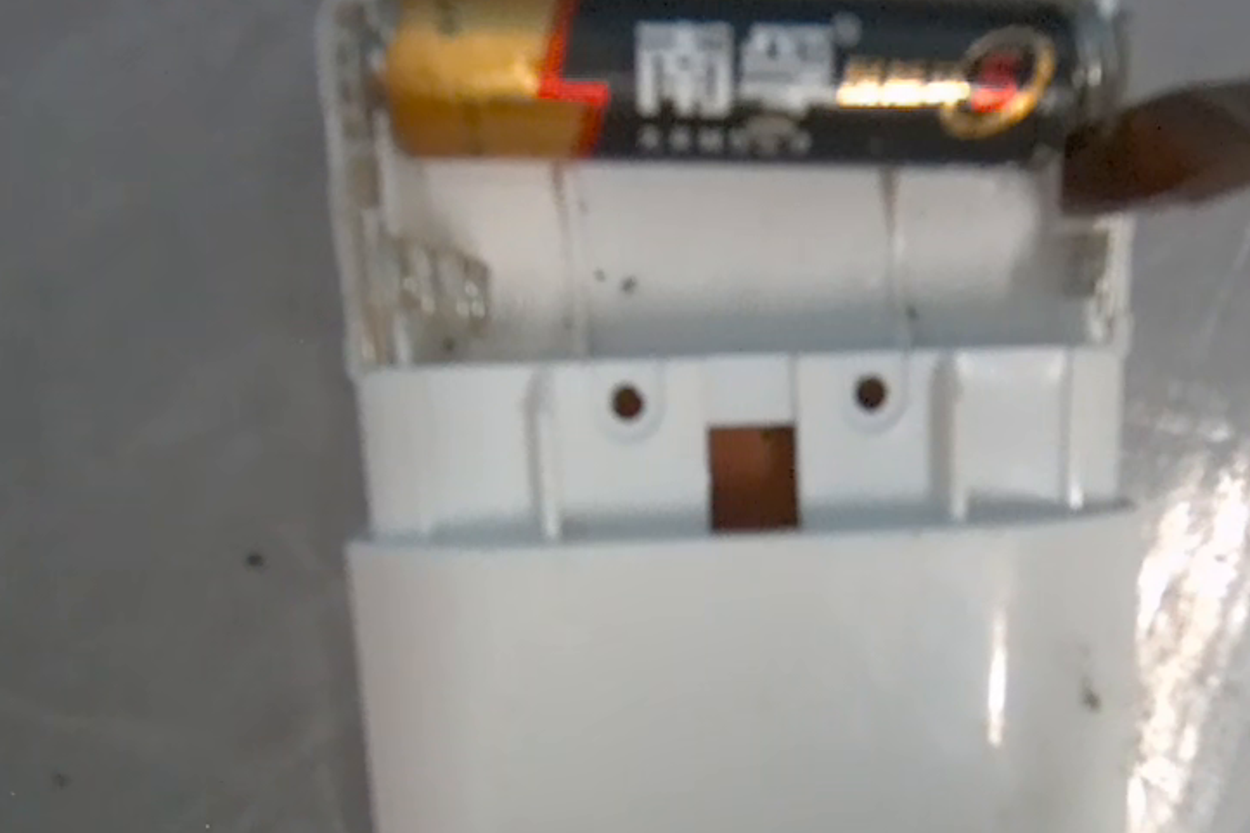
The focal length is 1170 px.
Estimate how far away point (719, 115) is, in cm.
7.2
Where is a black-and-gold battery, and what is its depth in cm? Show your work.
Pixel: (521, 59)
Endpoints: (378, 60), (1089, 71)
Apparent span = sqrt((1089 - 378)^2 + (71 - 60)^2) = 711 px
Actual span ≈ 4.4 cm
Distance from the camera = focal length * actual span / apparent span = 1170 * 4.4 / 711 = 7.2 cm
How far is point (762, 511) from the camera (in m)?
0.075
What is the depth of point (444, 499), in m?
0.073
